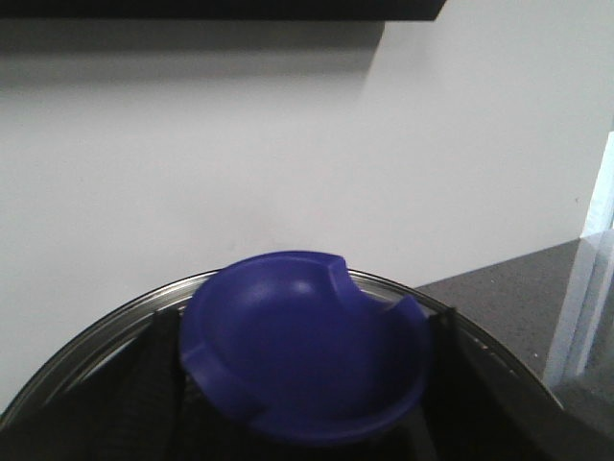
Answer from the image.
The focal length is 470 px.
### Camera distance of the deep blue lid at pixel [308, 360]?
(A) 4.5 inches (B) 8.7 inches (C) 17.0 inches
A

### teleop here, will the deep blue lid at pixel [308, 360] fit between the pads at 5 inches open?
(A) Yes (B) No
A

